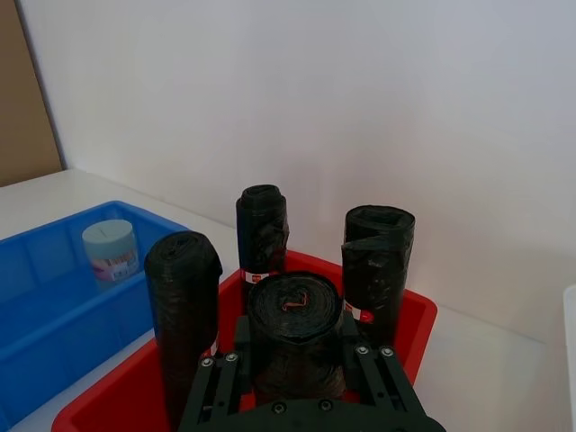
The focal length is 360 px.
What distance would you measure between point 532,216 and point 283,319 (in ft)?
0.955

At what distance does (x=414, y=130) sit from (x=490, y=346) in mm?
229

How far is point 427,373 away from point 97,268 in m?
0.342

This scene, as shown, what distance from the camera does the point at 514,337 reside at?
36.4 cm

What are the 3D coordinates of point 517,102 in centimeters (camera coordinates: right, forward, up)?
(19.4, 29.5, 9.6)

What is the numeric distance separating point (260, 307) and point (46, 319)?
0.336m

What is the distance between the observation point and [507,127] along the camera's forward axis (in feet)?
1.003

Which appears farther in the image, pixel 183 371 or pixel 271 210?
pixel 271 210

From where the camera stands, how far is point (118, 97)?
1.901 ft

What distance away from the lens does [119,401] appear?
0.765 ft

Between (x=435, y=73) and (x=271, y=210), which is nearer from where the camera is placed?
(x=271, y=210)

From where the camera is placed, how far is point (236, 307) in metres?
0.330

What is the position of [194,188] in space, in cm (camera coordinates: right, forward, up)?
(-14.7, 56.6, 4.5)

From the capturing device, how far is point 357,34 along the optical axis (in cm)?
34.5

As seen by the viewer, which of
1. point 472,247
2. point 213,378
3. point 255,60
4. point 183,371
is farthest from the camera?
point 255,60

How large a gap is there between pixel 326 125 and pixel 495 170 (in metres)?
0.177

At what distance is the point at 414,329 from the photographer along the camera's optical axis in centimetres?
29.7

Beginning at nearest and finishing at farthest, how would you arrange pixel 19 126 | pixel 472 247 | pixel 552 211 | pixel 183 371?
pixel 183 371
pixel 552 211
pixel 472 247
pixel 19 126

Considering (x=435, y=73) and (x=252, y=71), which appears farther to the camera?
(x=252, y=71)

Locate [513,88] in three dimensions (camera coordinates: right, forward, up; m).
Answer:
(0.189, 0.293, 0.107)

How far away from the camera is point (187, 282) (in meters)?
0.192

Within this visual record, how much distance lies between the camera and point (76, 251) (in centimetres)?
43.0

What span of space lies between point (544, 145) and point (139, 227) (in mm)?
430
